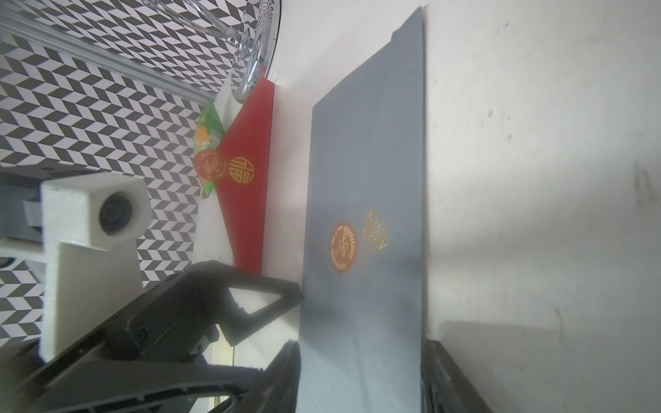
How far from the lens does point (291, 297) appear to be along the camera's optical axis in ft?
0.558

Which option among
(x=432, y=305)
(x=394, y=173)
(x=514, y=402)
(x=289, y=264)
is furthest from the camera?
(x=289, y=264)

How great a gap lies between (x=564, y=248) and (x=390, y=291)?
0.067m

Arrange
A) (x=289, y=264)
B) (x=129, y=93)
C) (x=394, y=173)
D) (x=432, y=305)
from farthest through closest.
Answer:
(x=129, y=93), (x=289, y=264), (x=394, y=173), (x=432, y=305)

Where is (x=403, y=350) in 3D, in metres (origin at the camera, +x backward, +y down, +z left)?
(-0.100, 0.059, -0.033)

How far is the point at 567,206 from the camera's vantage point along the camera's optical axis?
0.064 meters

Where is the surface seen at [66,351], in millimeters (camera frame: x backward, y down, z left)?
(-113, 60, 117)

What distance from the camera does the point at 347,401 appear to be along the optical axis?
0.123 meters

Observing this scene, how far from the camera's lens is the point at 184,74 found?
2.064 feet

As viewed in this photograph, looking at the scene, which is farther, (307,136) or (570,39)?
(307,136)

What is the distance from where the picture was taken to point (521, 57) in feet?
0.259

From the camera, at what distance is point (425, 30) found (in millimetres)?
116

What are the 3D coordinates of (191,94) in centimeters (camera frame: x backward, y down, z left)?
(-68.0, -27.9, 36.9)

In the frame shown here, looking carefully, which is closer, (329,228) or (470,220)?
(470,220)

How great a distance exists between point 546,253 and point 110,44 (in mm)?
804

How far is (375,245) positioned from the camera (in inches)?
4.82

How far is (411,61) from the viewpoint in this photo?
0.392 ft

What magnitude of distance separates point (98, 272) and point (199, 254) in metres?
0.510

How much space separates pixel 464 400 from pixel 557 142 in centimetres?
7.5

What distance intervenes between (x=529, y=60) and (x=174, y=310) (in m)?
0.215

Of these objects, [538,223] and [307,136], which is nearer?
[538,223]

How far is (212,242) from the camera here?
47.9 cm
